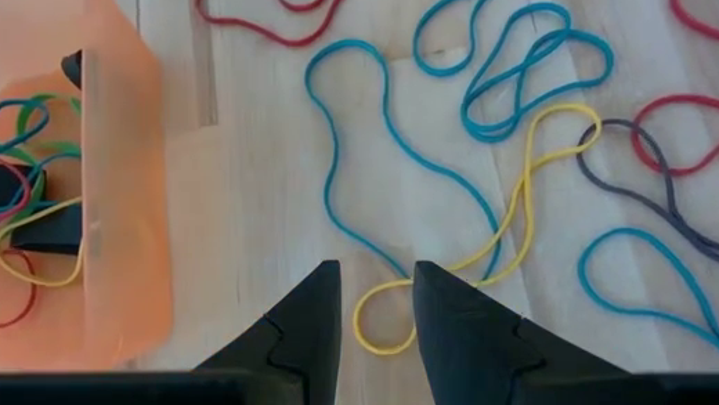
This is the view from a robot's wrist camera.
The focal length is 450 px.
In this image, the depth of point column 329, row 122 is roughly 0.223 metres.
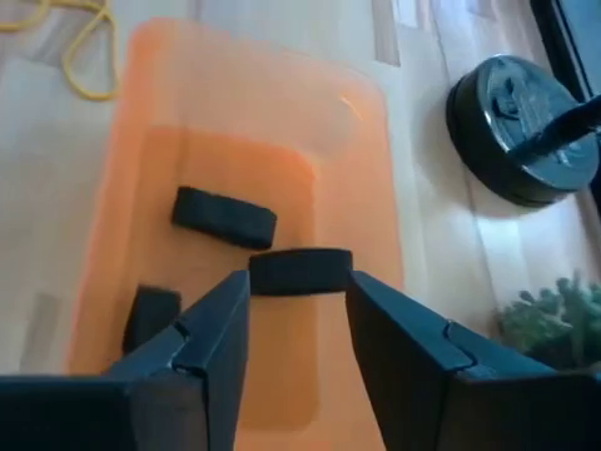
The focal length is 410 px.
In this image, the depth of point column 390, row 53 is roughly 0.339 metres.
